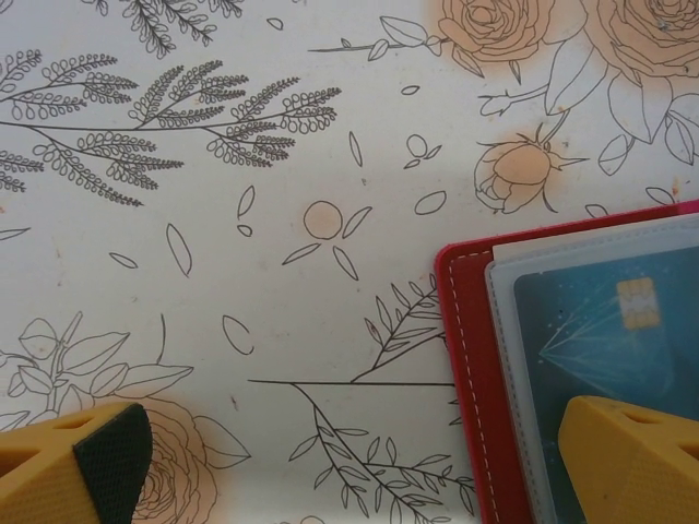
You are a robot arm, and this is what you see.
Can you see if the floral-printed table cover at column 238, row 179 is left of the fingertips? Answer yes or no.
Yes.
Determine the left-right offset of the blue credit card from the fingertips. Report lengths in cm.
5.8 cm to the right.
What forward advance puts the fingertips level with the blue credit card (cm)?
~1.2 cm.
Up or down, and how much, to bring the fingers in line with the blue credit card in the wrist camera picture (cm)?
1.7 cm up.
How much do I need to move up or down, in my own frame, to center the gripper on the floral-printed table cover (cm)?
4.5 cm up.
Still short of the floral-printed table cover after the jaws advance 2 cm straight ahead? Answer yes or no.
Yes.
